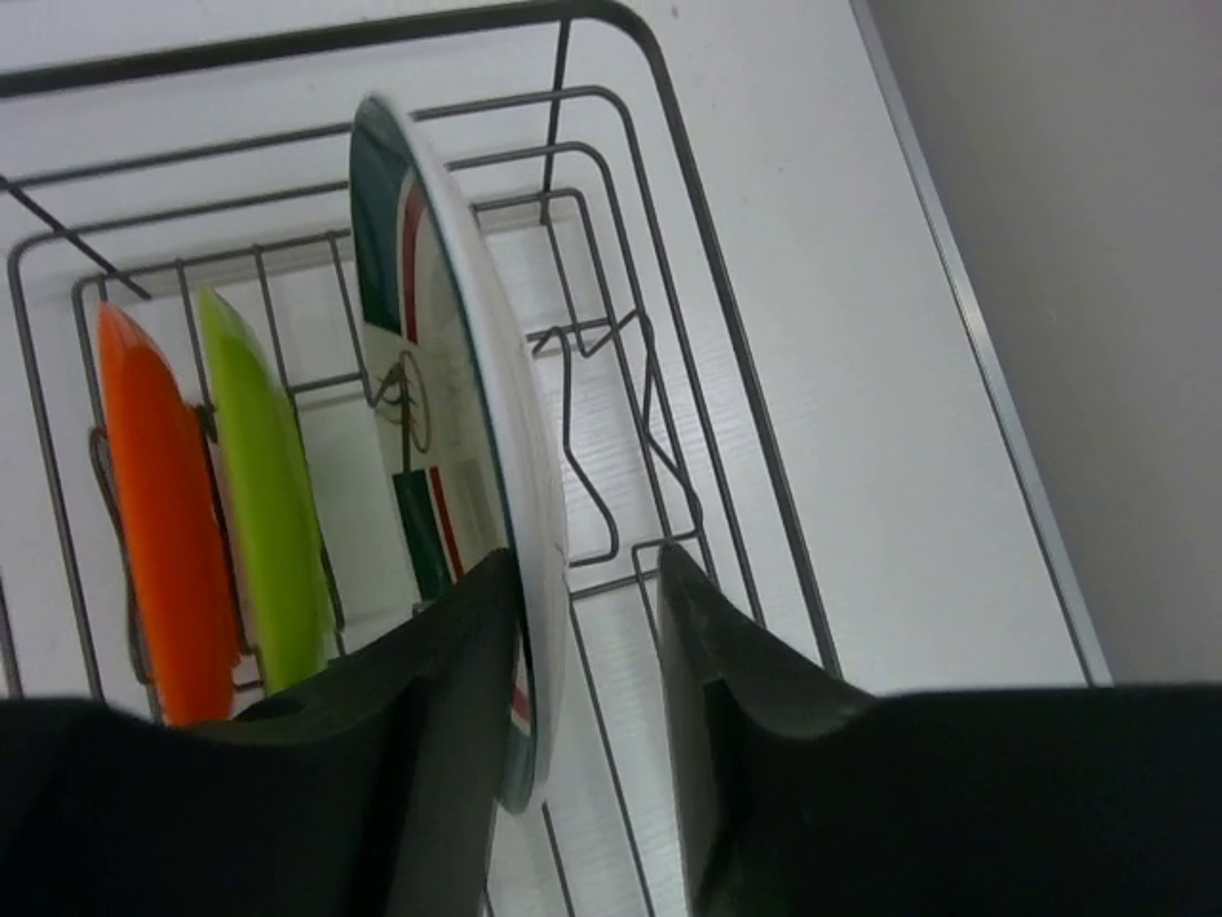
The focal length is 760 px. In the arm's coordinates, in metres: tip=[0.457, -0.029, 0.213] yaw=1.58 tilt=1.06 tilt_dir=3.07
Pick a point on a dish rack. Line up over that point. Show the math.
Dish rack: at (575, 211)
Spot straight below the gripper: (547, 583)
Offset right in the picture ≈ 0.012 m
Offset up in the picture ≈ 0.170 m
Picture right, in the arm's axes = (cos(yaw), sin(yaw)) = (cos(1.58), sin(1.58)) = (-0.009, 1.000)
Picture up, in the arm's axes = (-sin(yaw), cos(yaw)) = (-1.000, -0.009)
Move = offset right · picture right + offset up · picture up = 0.012 · (-0.009, 1.000) + 0.170 · (-1.000, -0.009) = (-0.170, 0.010) m
New position = tip + move = (0.457, -0.029) + (-0.170, 0.010) = (0.287, -0.019) m
Length of the move = √((-0.170)² + 0.010²) = 0.170 m
Lined up already (within 0.02 m)? 0.170 ≥ 0.02, so no
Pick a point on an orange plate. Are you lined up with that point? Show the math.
Orange plate: at (172, 533)
Spot straight below the gripper: (547, 583)
Offset right in the picture ≈ -0.098 m
Offset up in the picture ≈ 0.010 m
Picture right, in the arm's axes = (cos(yaw), sin(yaw)) = (cos(1.58), sin(1.58)) = (-0.009, 1.000)
Picture up, in the arm's axes = (-sin(yaw), cos(yaw)) = (-1.000, -0.009)
Move = offset right · picture right + offset up · picture up = -0.098 · (-0.009, 1.000) + 0.010 · (-1.000, -0.009) = (-0.009, -0.098) m
New position = tip + move = (0.457, -0.029) + (-0.009, -0.098) = (0.448, -0.127) m
Length of the move = √((-0.009)² + (-0.098)²) = 0.098 m
Lined up (within 0.02 m)? 0.098 ≥ 0.02, so no
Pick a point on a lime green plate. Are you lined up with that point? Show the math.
Lime green plate: at (260, 440)
Spot straight below the gripper: (547, 583)
Offset right in the picture ≈ -0.078 m
Offset up in the picture ≈ 0.033 m
Picture right, in the arm's axes = (cos(yaw), sin(yaw)) = (cos(1.58), sin(1.58)) = (-0.009, 1.000)
Picture up, in the arm's axes = (-sin(yaw), cos(yaw)) = (-1.000, -0.009)
Move = offset right · picture right + offset up · picture up = -0.078 · (-0.009, 1.000) + 0.033 · (-1.000, -0.009) = (-0.032, -0.078) m
New position = tip + move = (0.457, -0.029) + (-0.032, -0.078) = (0.425, -0.107) m
Length of the move = √((-0.032)² + (-0.078)²) = 0.084 m
Lined up (within 0.02 m)? 0.084 ≥ 0.02, so no
